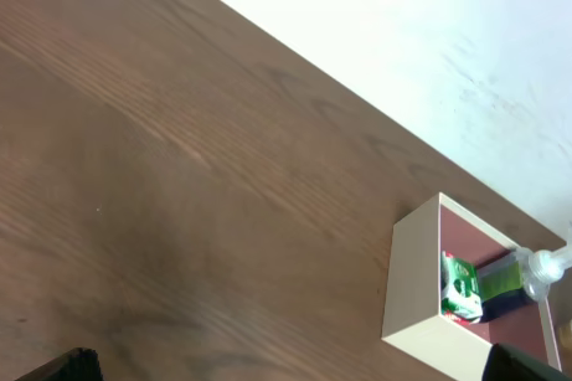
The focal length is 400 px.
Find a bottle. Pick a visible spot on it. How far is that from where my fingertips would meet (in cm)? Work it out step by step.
Where the fingertips would meet: pixel (279, 366), depth ≈ 9.5 cm
Bottle: pixel (516, 278), depth ≈ 51.8 cm
Forward = object depth - fingertip depth = 51.8 - 9.5 = 42.3 cm
Right of the fingertips ≈ 30.3 cm
Down from the fingertips ≈ 3.7 cm
Straight-line distance = √(forward² + right² + down²) = √(42.3² + 30.3² + 3.7²) = 52.2 cm
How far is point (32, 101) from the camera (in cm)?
40.9
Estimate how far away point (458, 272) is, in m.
0.538
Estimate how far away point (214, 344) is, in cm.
37.6
